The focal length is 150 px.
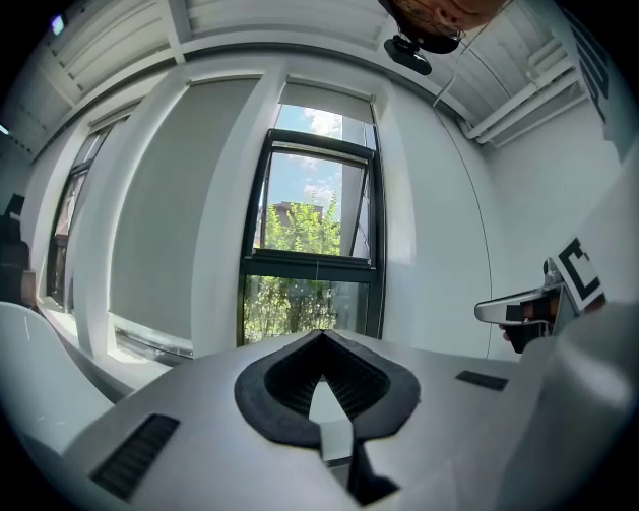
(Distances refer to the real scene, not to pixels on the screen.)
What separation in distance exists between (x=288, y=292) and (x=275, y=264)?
0.20 metres

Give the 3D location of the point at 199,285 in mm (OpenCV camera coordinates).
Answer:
(-382, 97, 414)

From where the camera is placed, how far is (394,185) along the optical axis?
2.522 ft

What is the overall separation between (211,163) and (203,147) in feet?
0.51

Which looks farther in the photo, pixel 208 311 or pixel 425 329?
pixel 425 329

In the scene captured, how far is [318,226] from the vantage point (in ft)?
3.09

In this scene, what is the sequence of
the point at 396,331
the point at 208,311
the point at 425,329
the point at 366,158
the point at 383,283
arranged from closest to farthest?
the point at 208,311 → the point at 425,329 → the point at 396,331 → the point at 383,283 → the point at 366,158

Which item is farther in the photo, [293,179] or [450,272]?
[293,179]

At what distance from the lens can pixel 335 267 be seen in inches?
31.57

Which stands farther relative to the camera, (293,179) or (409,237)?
(293,179)

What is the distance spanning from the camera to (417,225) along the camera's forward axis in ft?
2.03

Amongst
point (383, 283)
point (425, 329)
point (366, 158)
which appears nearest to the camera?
point (425, 329)

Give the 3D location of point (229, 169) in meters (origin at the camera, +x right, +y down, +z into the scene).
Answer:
(-0.332, -0.317, 0.474)

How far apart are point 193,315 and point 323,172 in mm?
1061

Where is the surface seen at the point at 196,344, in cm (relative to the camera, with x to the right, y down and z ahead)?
(-40.6, 29.5, 38.6)

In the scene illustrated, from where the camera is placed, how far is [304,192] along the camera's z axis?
952 millimetres

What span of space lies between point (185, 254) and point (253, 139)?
604 millimetres

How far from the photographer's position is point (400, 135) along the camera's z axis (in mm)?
683

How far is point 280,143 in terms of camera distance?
845 millimetres

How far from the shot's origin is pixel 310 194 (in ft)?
3.14

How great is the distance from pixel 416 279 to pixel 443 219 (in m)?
0.38

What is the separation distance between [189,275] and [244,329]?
0.41 metres

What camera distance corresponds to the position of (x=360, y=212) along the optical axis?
1028 mm
